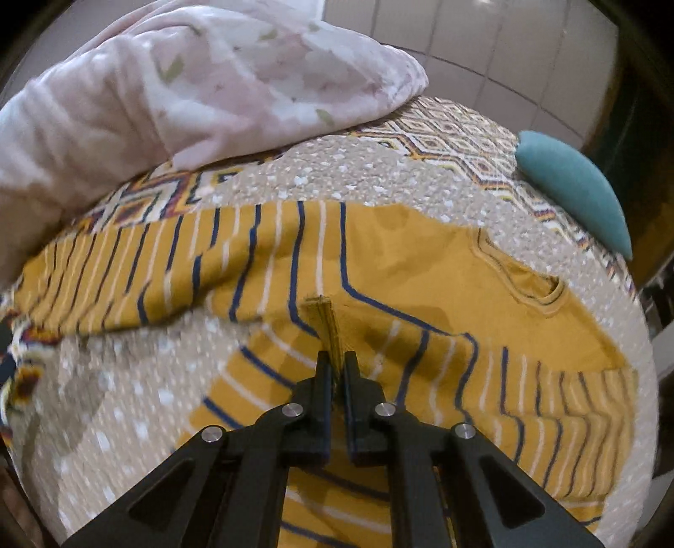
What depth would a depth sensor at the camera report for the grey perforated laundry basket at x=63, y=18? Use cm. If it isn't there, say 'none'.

none

is the camera less than 10 centimetres away from pixel x=200, y=264
True or false?

false

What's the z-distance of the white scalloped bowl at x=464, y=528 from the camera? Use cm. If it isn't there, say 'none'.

none

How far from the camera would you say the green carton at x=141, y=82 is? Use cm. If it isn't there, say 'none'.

none

Can you see the bedspread? True or false?

true

Guess how far the shirt at x=421, y=274 is from the lens. Use cm. If it isn't there, say 'none'.

21.5 centimetres

